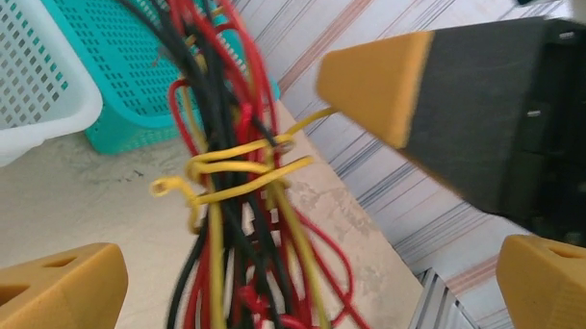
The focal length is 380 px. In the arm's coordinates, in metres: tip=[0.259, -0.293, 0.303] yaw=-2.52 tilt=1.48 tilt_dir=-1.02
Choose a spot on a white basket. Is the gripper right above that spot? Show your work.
White basket: at (50, 96)
Where the gripper would land: below the image
Gap right in the image ≈ -0.121 m
Gap up in the image ≈ 0.219 m
Image right, in the arm's axes = (cos(yaw), sin(yaw)) = (cos(-2.52), sin(-2.52)) = (-0.813, -0.582)
Image up, in the arm's axes = (-sin(yaw), cos(yaw)) = (0.582, -0.813)
Move = gap right × image right + gap up × image up = -0.121 × (-0.813, -0.582) + 0.219 × (0.582, -0.813) = (0.226, -0.108) m
Goal = tip + move = (0.259, -0.293) + (0.226, -0.108) = (0.485, -0.401) m
Length of the move = √(0.226² + (-0.108)²) = 0.250 m
Lined up (within 0.02 m)? 0.250 ≥ 0.02, so no
